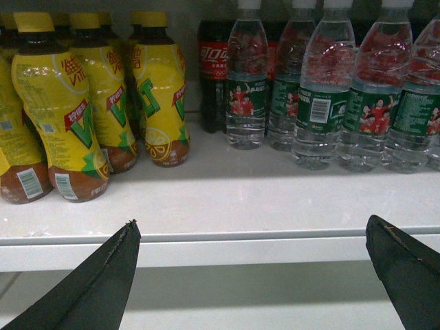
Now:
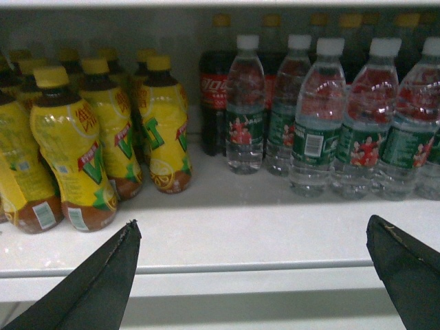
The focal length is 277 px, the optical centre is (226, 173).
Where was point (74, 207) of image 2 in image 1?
[61, 173]
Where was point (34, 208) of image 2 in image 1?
[19, 174]
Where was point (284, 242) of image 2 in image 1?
[290, 212]
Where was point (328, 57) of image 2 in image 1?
[336, 11]
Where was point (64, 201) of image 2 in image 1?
[50, 167]
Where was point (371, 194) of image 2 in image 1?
[381, 167]
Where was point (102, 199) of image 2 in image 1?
[93, 165]
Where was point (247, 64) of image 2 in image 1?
[248, 27]
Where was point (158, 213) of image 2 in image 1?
[154, 185]
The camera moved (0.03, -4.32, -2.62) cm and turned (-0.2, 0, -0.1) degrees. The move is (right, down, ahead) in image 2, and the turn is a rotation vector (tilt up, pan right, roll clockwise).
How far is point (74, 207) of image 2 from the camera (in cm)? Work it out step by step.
In image 1: (61, 173)
Lens distortion: small
Without the rotation = (61, 173) rotated by (0.2, 0, 0.1) degrees = (61, 172)
Parallax in y = 172 - 207 = -35 px
Pixels from centre = 172 - 173 = -1 px
Depth = (focal length * move down - pixels from centre * move ahead) / parallax = (277 * (-4.32) - (-1) * (-2.62)) / (-35) = (-1196.64 - 2.62) / (-35) = -1199.26 / (-35) = 34.3 cm
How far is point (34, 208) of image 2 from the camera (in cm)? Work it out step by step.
In image 1: (19, 174)
Lens distortion: small
Without the rotation = (19, 174) rotated by (0.2, 0, 0.1) degrees = (19, 173)
Parallax in y = 173 - 208 = -35 px
Pixels from centre = 173 - 173 = 0 px
Depth = (focal length * move down - pixels from centre * move ahead) / parallax = (277 * (-4.32) - 0 * (-2.62)) / (-35) = (-1196.64 - 0) / (-35) = -1196.64 / (-35) = 34.2 cm
